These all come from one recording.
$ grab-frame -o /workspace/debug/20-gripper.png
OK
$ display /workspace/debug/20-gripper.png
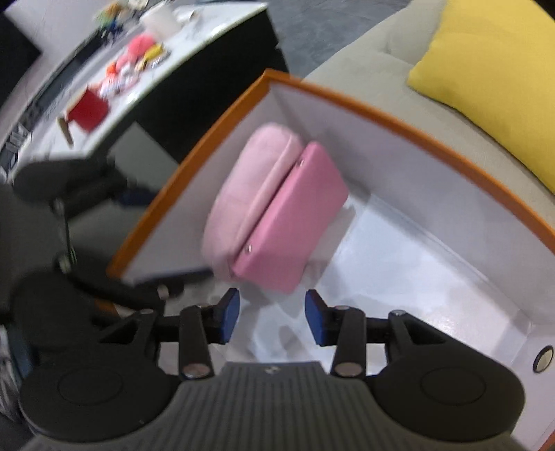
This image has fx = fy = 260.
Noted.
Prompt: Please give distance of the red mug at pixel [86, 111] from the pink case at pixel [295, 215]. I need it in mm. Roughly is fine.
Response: 559 mm

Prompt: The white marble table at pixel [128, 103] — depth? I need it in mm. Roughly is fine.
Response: 457 mm

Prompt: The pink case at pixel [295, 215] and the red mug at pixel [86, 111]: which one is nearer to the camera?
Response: the pink case

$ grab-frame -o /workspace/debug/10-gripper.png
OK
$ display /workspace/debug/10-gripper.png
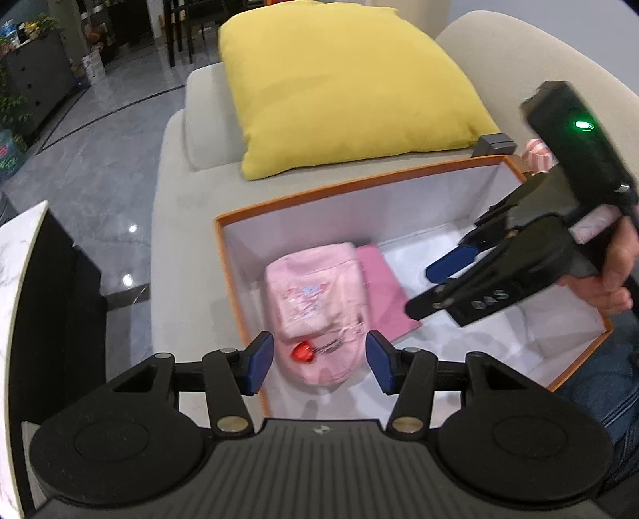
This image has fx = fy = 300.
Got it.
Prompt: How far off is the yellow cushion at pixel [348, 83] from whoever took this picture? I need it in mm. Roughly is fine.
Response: 346 mm

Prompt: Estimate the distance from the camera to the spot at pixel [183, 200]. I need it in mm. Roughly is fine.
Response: 405 mm

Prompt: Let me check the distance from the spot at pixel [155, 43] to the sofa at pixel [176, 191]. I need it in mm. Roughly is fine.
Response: 4027 mm

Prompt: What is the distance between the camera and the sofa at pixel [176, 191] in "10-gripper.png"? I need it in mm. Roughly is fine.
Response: 421 mm

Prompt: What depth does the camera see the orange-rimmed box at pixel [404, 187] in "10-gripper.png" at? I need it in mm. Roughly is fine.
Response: 246 mm

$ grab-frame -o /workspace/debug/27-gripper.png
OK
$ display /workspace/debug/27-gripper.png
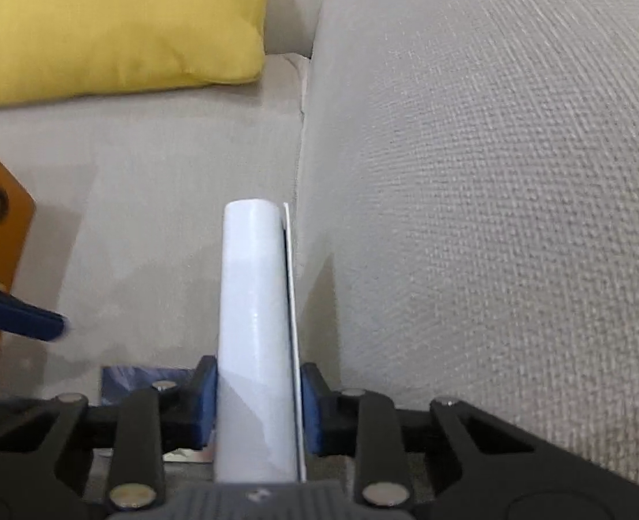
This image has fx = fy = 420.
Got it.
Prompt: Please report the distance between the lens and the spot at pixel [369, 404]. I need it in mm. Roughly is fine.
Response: 94 mm

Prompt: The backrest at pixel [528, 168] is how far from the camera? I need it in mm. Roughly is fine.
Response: 107 mm

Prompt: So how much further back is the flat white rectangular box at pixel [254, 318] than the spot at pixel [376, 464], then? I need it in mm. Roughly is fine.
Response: 66 mm

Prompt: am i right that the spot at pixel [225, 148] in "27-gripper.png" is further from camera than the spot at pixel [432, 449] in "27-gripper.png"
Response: yes

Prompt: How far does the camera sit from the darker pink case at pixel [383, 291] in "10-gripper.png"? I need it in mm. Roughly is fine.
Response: 274 mm

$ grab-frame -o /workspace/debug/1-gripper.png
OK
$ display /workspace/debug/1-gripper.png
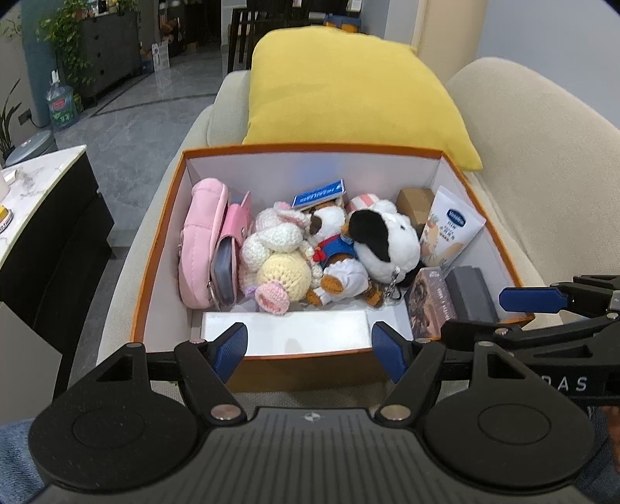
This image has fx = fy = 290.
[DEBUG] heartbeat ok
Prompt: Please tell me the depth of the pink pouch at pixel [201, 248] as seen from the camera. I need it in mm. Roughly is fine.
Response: 234 mm

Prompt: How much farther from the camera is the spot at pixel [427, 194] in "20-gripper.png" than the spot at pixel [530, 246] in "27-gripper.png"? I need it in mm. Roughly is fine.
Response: 47 mm

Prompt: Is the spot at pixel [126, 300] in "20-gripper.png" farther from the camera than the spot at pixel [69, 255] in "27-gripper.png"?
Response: no

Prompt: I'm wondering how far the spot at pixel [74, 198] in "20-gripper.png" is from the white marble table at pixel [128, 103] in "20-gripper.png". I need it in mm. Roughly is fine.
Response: 468 mm

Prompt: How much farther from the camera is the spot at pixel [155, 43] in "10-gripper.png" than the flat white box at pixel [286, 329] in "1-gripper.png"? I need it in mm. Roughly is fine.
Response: 2307 mm

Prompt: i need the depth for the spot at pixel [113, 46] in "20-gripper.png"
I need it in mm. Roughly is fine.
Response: 1225 mm

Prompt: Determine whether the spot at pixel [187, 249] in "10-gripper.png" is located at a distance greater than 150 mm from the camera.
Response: yes

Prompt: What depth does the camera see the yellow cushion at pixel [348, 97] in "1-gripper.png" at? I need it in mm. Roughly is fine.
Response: 437 mm

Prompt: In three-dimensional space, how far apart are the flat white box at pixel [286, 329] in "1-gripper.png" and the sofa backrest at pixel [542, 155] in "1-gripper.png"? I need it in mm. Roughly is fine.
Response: 503 mm

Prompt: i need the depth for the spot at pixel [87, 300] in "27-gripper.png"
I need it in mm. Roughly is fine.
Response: 258 mm

